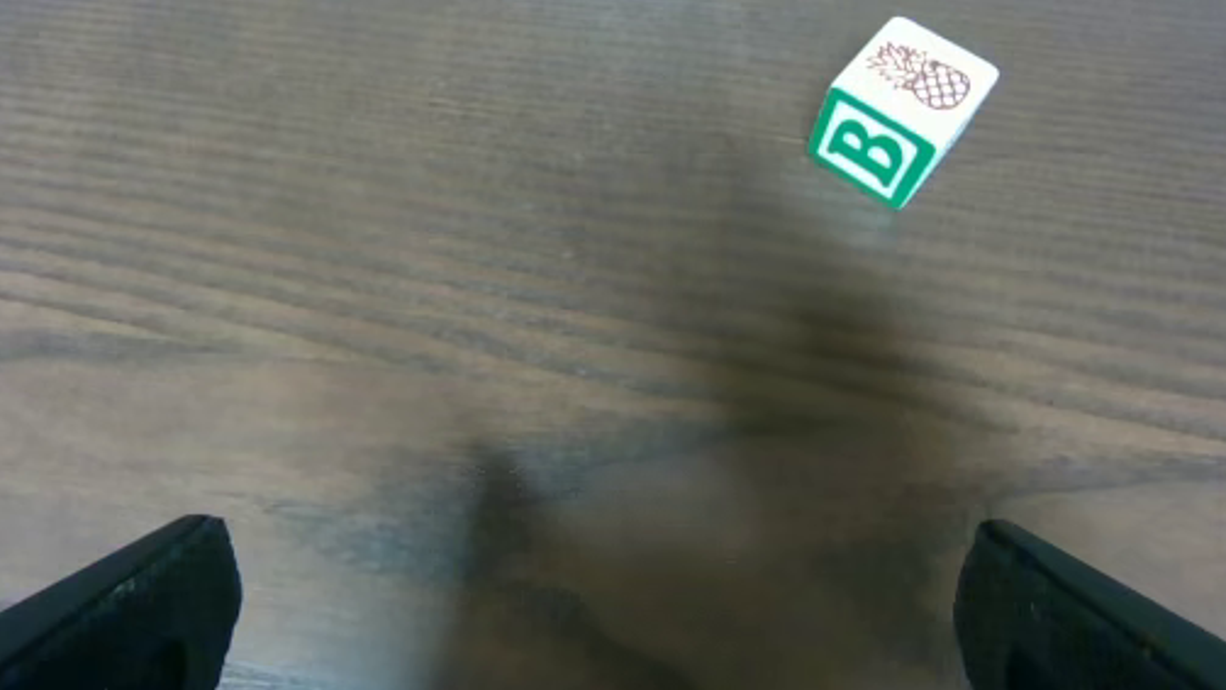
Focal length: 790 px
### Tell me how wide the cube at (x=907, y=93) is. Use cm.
3.1 cm.

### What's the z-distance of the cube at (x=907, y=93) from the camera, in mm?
188 mm.

